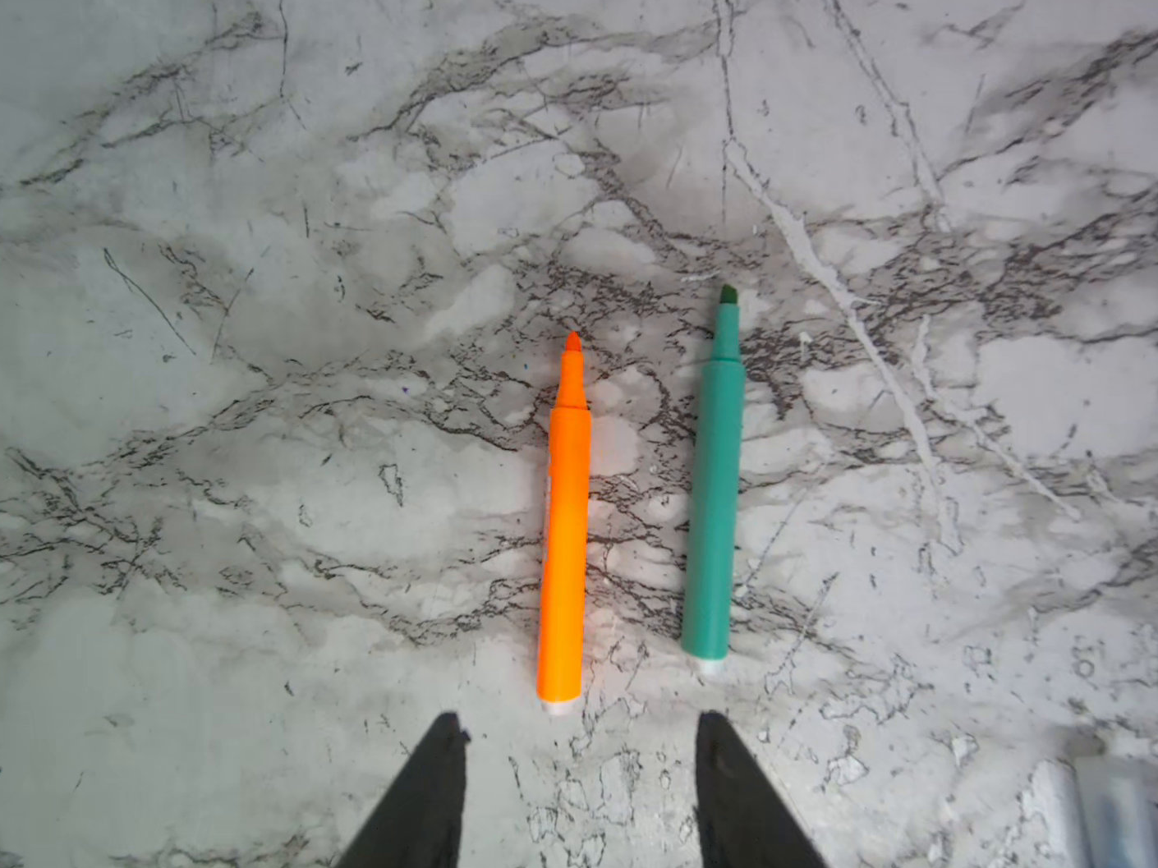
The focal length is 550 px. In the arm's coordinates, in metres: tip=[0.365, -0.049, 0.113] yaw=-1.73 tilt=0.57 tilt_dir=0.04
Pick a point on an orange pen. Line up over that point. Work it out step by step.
Orange pen: at (563, 590)
Going straight down, the gripper lands at: (610, 603)
Gap right in the image ≈ -0.015 m
Gap up in the image ≈ 0.007 m
Image right, in the arm's axes = (cos(yaw), sin(yaw)) = (cos(-1.73), sin(-1.73)) = (-0.159, -0.987)
Image up, in the arm's axes = (-sin(yaw), cos(yaw)) = (0.987, -0.159)
Move = gap right × image right + gap up × image up = -0.015 × (-0.159, -0.987) + 0.007 × (0.987, -0.159) = (0.009, 0.014) m
Goal = tip + move = (0.365, -0.049) + (0.009, 0.014) = (0.374, -0.035) m
Length of the move = √(0.009² + 0.014²) = 0.017 m
Lined up before moving (within 0.02 m)? 0.017 < 0.02, so yes
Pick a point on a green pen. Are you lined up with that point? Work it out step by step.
Green pen: at (716, 470)
Going straight down, the gripper lands at: (610, 603)
Gap right in the image ≈ 0.037 m
Gap up in the image ≈ 0.044 m
Image right, in the arm's axes = (cos(yaw), sin(yaw)) = (cos(-1.73), sin(-1.73)) = (-0.159, -0.987)
Image up, in the arm's axes = (-sin(yaw), cos(yaw)) = (0.987, -0.159)
Move = gap right × image right + gap up × image up = 0.037 × (-0.159, -0.987) + 0.044 × (0.987, -0.159) = (0.038, -0.044) m
Goal = tip + move = (0.365, -0.049) + (0.038, -0.044) = (0.403, -0.093) m
Length of the move = √(0.038² + (-0.044)²) = 0.058 m
Lined up (within 0.02 m)? 0.058 ≥ 0.02, so no
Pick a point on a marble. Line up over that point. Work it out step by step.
Marble: at (311, 162)
Going straight down, the gripper lands at: (610, 603)
Gap right in the image ≈ -0.118 m
Gap up in the image ≈ 0.162 m
Image right, in the arm's axes = (cos(yaw), sin(yaw)) = (cos(-1.73), sin(-1.73)) = (-0.159, -0.987)
Image up, in the arm's axes = (-sin(yaw), cos(yaw)) = (0.987, -0.159)
Move = gap right × image right + gap up × image up = -0.118 × (-0.159, -0.987) + 0.162 × (0.987, -0.159) = (0.179, 0.091) m
Goal = tip + move = (0.365, -0.049) + (0.179, 0.091) = (0.544, 0.042) m
Length of the move = √(0.179² + 0.091²) = 0.201 m
Lined up before moving (within 0.02 m)? 0.201 ≥ 0.02, so no
